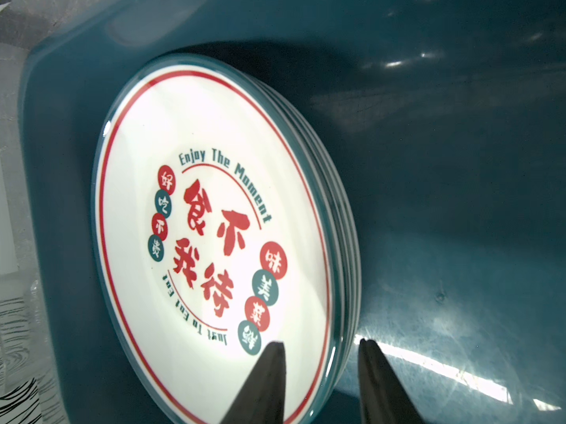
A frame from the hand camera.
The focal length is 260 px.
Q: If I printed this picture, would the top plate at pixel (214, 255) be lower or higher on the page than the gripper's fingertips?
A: higher
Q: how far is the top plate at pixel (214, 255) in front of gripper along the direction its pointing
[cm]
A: 6.7cm
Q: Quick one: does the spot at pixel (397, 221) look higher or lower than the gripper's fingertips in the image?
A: higher
